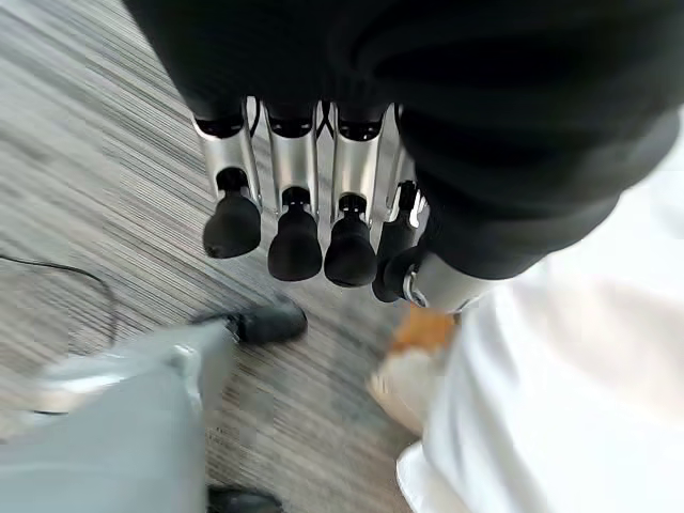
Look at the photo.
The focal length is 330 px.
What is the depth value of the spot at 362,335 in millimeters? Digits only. 621
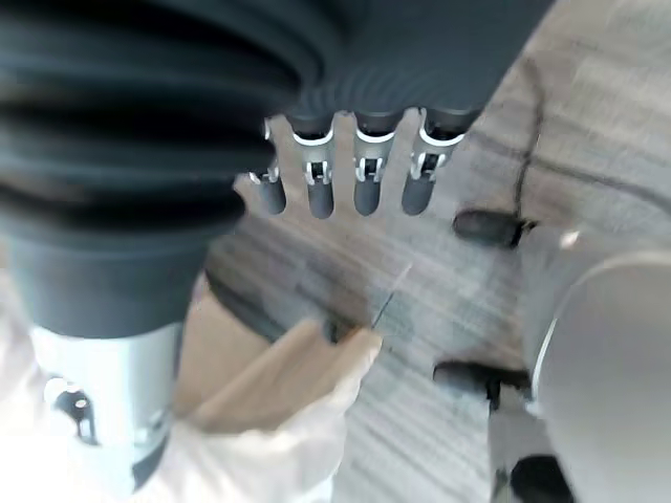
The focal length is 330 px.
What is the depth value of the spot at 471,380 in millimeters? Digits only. 652
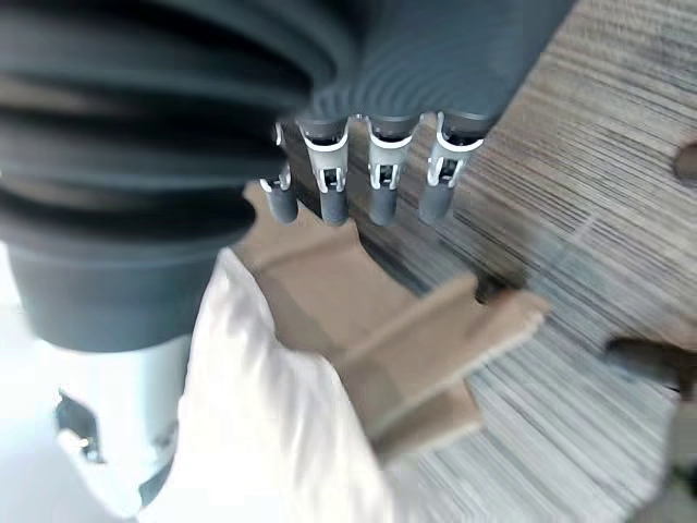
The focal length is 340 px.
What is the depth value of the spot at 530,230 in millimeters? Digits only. 630
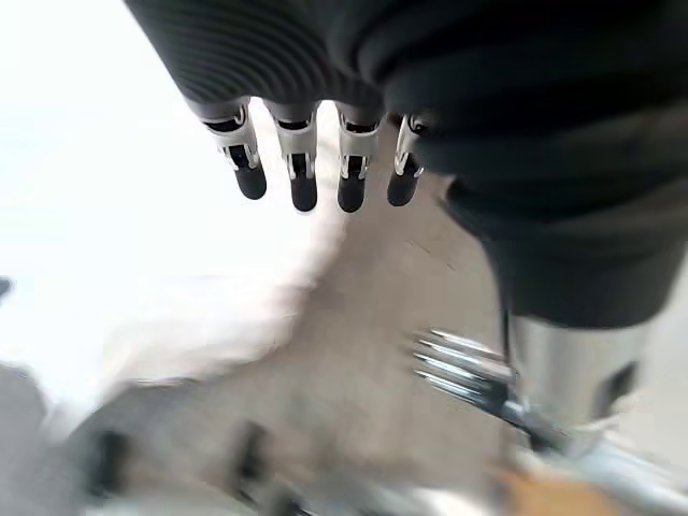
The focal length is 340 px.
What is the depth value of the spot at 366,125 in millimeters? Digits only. 147
